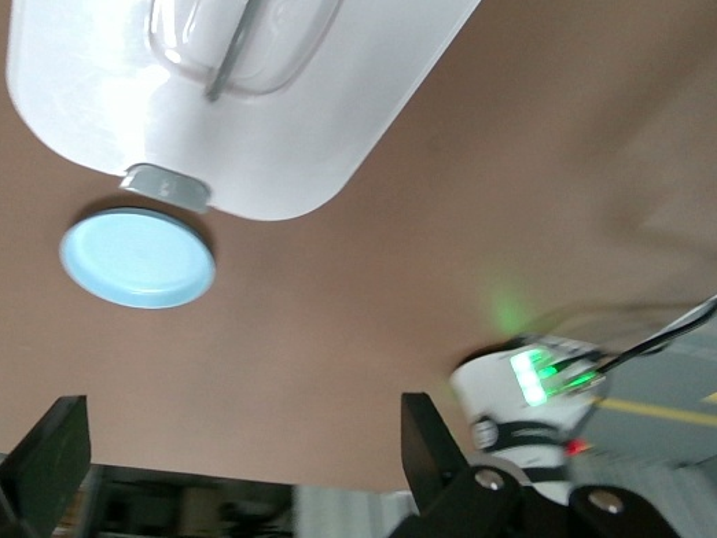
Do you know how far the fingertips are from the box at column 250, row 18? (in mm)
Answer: 217 mm
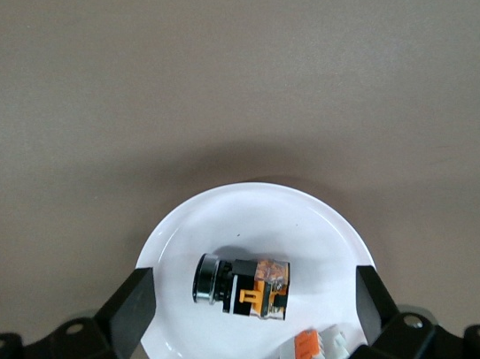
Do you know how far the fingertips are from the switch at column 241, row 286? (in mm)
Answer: 80 mm
